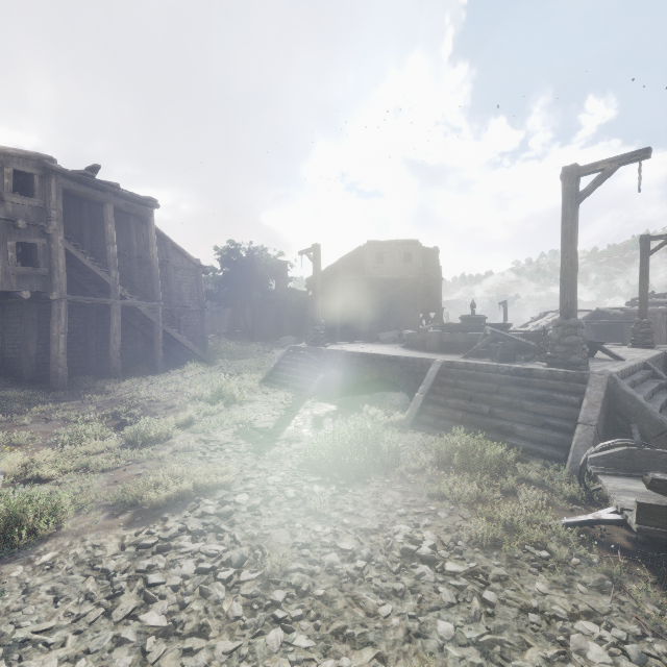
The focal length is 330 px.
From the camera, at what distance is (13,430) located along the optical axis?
9625 mm

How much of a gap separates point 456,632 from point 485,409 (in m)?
5.47

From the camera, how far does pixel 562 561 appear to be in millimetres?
3768

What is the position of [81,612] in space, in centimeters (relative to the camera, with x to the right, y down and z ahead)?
(-232, 257, 308)

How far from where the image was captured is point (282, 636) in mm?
2869

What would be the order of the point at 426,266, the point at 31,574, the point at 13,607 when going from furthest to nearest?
the point at 426,266 → the point at 31,574 → the point at 13,607

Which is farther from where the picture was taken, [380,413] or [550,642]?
[380,413]

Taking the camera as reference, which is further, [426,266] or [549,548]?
[426,266]

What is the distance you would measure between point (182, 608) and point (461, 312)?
81609mm

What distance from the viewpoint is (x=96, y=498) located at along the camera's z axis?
517 centimetres

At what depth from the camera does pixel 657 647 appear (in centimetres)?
273

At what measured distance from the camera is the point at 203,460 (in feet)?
21.6

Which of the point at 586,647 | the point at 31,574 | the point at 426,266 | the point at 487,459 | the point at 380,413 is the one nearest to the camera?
the point at 586,647

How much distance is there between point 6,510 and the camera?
4285 millimetres

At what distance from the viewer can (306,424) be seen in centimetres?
883

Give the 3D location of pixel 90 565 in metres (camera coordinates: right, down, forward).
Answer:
(-2.73, 2.60, 3.75)

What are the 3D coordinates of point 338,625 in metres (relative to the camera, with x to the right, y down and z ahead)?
(0.04, 2.61, 2.98)

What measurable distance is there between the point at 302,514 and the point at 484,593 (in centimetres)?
239

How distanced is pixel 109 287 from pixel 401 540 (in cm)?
1759

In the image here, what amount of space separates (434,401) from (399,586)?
5.88m

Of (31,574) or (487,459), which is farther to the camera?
(487,459)

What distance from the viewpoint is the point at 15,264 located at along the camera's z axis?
13.1m

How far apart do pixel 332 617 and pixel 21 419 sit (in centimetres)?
1219
